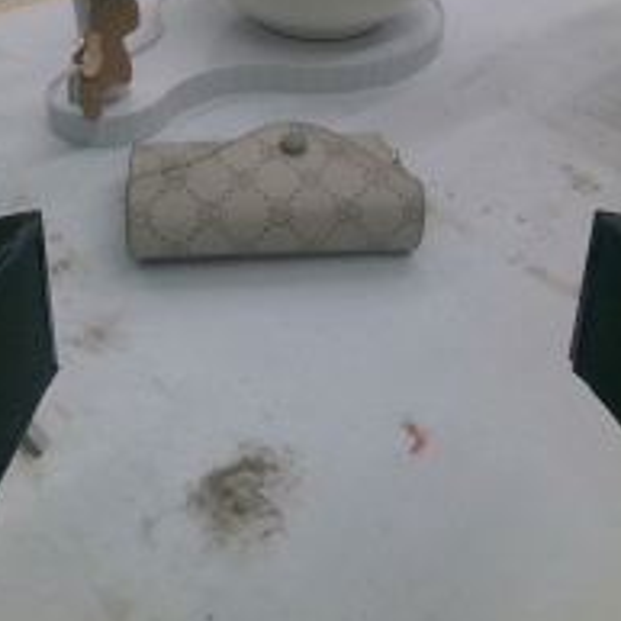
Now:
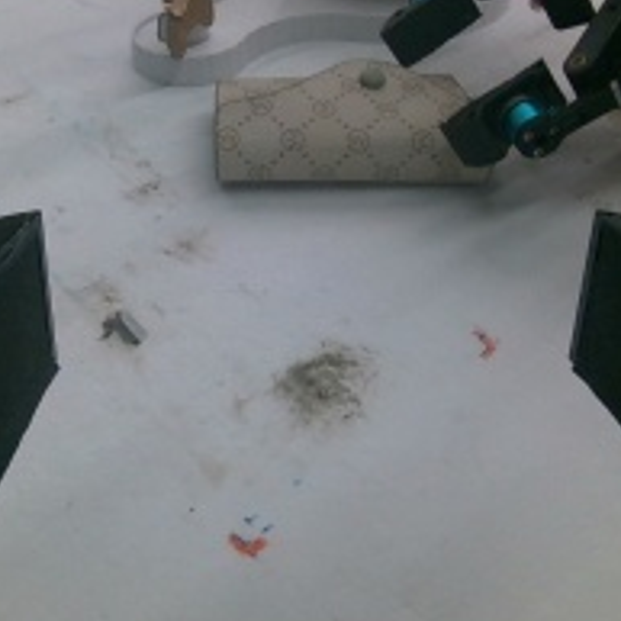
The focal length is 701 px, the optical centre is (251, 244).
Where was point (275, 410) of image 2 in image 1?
[187, 529]
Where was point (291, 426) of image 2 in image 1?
[204, 548]
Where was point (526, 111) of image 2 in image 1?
moved
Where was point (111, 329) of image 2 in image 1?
hidden
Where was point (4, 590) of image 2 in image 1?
out of view
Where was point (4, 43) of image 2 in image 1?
out of view
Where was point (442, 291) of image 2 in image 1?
[370, 376]
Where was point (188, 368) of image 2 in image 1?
[93, 482]
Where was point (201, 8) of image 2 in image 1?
[117, 64]
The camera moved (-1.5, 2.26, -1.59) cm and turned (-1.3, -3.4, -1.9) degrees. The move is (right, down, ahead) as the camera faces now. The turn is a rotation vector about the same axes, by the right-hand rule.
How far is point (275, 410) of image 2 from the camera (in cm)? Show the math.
Match in image 1: (187, 529)
Lens distortion: small
Corrected for the turn = (187, 529) rotated by (1.3, 3.4, 1.9) degrees = (220, 508)
Parallax in y = 508 - 410 = 98 px
Pixels from centre = 508 - 244 = 264 px
Depth = (focal length * move down - pixels from centre * move ahead) / parallax = (701 * 2.26 - 264 * (-1.59)) / 98 = (1584.26 - (-419.76)) / 98 = 2004.02 / 98 = 20.4 cm
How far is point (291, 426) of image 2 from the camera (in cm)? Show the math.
Match in image 1: (204, 548)
Lens distortion: small
Corrected for the turn = (204, 548) rotated by (1.3, 3.4, 1.9) degrees = (236, 528)
Parallax in y = 528 - 426 = 102 px
Pixels from centre = 528 - 244 = 284 px
Depth = (focal length * move down - pixels from centre * move ahead) / parallax = (701 * 2.26 - 284 * (-1.59)) / 102 = (1584.26 - (-451.56)) / 102 = 2035.82 / 102 = 20.0 cm
